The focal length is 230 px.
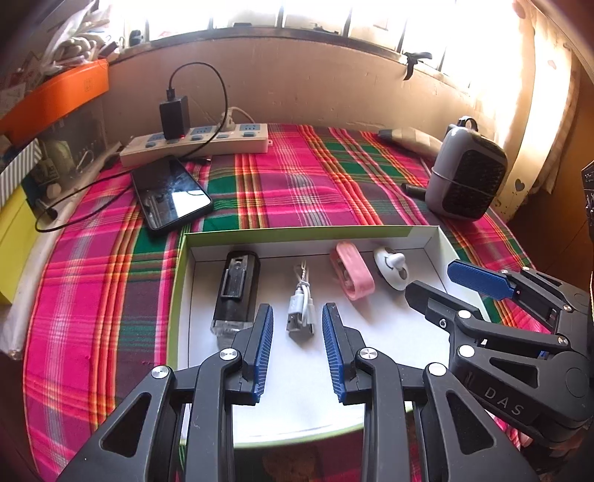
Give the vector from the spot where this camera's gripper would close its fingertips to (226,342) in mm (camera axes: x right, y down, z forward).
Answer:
(-50, 29, 18)

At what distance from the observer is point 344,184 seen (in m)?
0.294

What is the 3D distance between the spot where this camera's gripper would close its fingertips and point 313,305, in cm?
4.0

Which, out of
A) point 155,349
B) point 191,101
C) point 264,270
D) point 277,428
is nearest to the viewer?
point 277,428

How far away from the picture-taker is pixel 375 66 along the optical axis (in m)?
0.364

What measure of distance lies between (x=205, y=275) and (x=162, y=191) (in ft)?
0.447

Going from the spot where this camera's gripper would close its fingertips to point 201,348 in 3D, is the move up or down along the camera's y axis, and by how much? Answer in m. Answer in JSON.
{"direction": "down", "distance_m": 0.033}

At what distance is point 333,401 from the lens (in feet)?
0.426

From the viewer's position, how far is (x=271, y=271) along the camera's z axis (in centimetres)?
19.1

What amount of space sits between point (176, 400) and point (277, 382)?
0.087 m

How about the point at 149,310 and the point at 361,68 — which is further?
the point at 361,68

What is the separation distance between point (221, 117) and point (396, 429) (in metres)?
0.528

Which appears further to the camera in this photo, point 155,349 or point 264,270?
point 264,270

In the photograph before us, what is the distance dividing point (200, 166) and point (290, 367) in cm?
28.5

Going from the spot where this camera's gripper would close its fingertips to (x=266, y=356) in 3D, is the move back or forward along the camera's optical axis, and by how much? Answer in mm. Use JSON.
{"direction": "back", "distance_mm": 40}

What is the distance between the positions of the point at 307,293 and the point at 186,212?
0.492ft

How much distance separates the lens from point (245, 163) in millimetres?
302

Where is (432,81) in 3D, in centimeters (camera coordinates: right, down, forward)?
(35.0, -44.1, 38.5)

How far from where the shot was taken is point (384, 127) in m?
0.491

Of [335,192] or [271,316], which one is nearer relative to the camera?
[271,316]

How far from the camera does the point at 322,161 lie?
333mm

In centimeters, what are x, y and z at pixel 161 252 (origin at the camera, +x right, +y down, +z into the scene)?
(-12.8, 0.0, 19.1)

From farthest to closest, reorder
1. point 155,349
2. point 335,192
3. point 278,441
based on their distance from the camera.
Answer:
point 335,192
point 155,349
point 278,441

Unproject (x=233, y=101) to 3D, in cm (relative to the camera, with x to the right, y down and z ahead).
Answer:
(-13.2, -31.5, 39.1)

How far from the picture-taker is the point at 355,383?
0.224 feet

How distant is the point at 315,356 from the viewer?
0.493 ft

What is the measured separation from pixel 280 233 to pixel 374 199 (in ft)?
0.538
